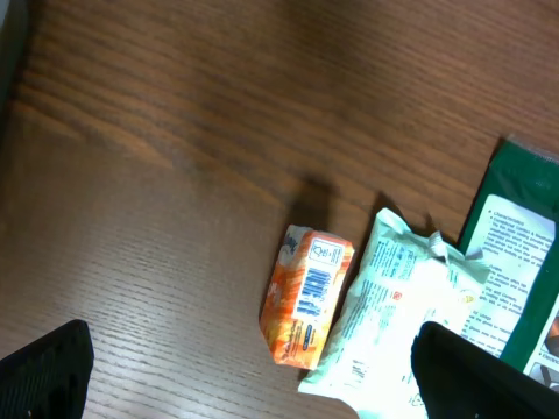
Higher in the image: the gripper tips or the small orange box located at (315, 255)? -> The small orange box located at (315, 255)
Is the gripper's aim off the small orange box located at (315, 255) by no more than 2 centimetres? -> No
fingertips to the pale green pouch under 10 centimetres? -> No
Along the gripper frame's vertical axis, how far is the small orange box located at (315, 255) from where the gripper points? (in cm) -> Down 3.9 centimetres
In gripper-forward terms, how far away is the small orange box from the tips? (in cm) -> 10.1 centimetres
